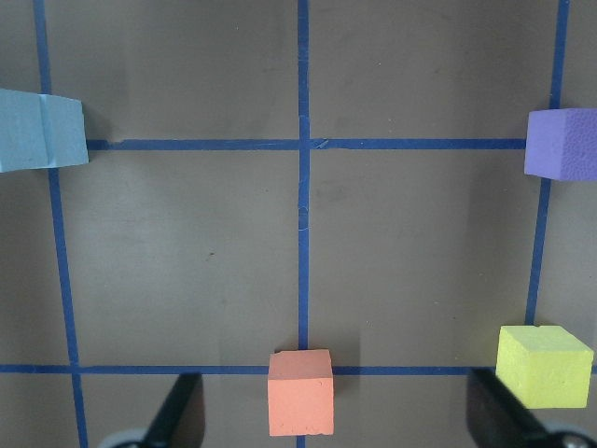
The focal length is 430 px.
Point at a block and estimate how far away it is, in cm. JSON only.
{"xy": [299, 377], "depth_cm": 40.4}
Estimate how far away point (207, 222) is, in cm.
43.2
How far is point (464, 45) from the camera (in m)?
0.398
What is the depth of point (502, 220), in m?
0.431
